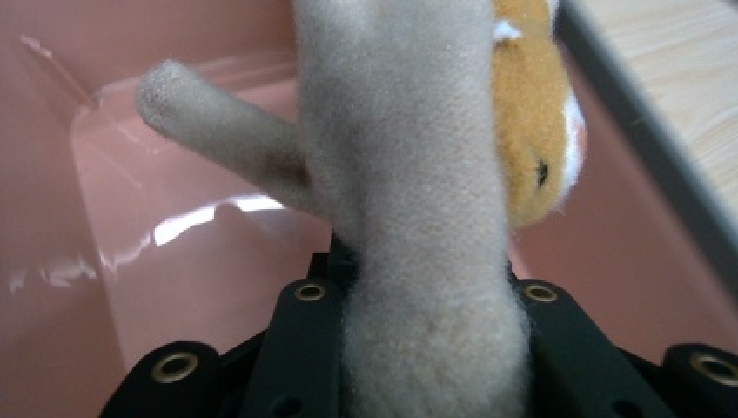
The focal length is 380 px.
(1) For this image, determine the depth of the pink rectangular plastic container at (131, 262). (in centimeters)
Solution: 16.0
(2) For this image, determine the depth of the surface at (180, 272). (in centimeters)
Solution: 16.2
(3) For this image, determine the depth of the surface at (650, 86). (in centimeters)
Solution: 25.1
(4) For this image, determine the depth of the surface at (636, 100). (in centimeters)
Solution: 12.2
(5) For this image, determine the depth of the surface at (401, 255). (in centimeters)
Solution: 7.0
(6) For this image, determine the depth of the surface at (629, 39). (in centimeters)
Solution: 26.3
